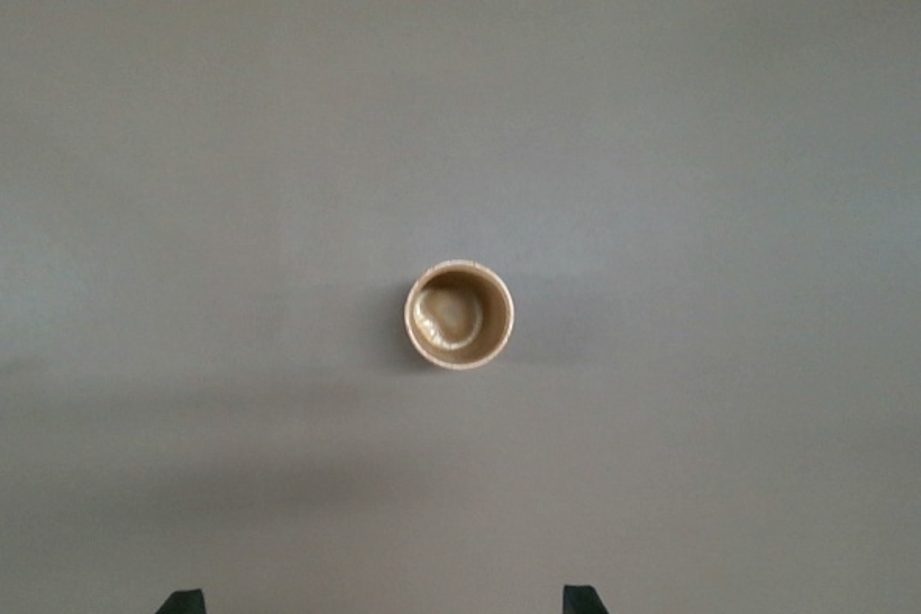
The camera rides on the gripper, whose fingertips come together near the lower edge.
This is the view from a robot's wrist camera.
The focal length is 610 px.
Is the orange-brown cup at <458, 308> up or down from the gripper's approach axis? up
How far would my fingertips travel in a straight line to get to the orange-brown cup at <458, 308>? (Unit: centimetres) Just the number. 40.9
